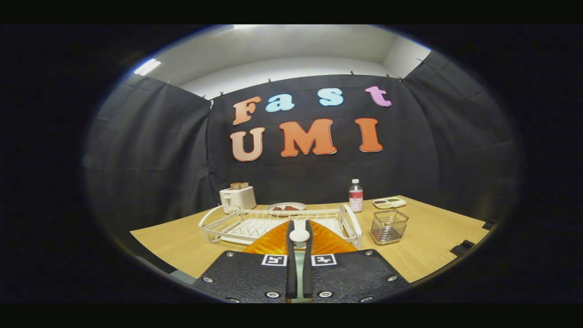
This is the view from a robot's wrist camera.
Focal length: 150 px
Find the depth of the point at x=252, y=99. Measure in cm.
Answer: 99.0 centimetres or so.
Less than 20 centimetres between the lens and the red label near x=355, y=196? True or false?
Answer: false
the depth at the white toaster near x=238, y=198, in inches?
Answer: I'd say 25.4 inches.
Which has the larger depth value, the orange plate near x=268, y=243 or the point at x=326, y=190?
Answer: The point at x=326, y=190 is deeper.
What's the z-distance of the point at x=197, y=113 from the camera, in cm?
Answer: Roughly 93.0 centimetres from the viewpoint.
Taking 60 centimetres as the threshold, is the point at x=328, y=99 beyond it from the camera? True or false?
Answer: true
